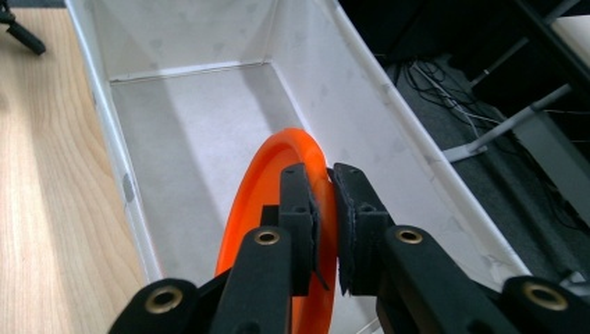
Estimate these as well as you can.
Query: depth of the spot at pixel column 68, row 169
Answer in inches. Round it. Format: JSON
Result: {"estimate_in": 14}
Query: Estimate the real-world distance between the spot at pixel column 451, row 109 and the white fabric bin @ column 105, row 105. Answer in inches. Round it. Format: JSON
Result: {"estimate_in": 72}
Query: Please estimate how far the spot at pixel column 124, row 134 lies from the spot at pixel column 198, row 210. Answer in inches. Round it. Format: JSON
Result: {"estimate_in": 6}
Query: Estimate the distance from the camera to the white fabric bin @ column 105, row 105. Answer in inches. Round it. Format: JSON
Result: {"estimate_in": 8}
